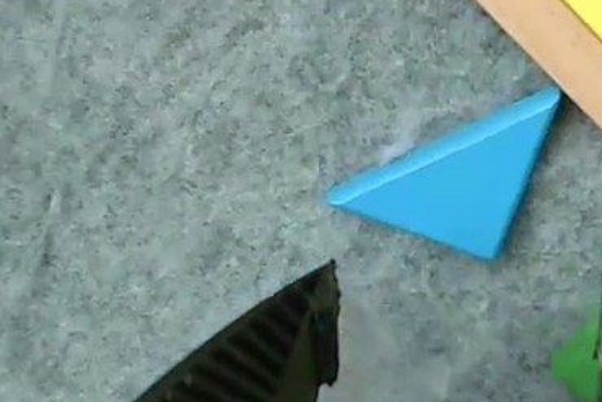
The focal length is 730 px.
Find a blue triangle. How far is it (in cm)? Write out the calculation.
Location: (451, 184)
Opposite edges: (440, 138), (495, 254)
Size in pixels = sqrt((495 - 440)^2 + (254 - 138)^2) = 128 px
True size: about 2.4 cm
Distance = focal length * true size / size in pixels = 730 * 2.4 / 128 = 13.7 cm
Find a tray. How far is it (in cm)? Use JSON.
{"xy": [589, 67], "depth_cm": 12.4}
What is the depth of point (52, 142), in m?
0.151
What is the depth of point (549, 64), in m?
0.125
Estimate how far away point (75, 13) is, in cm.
14.2
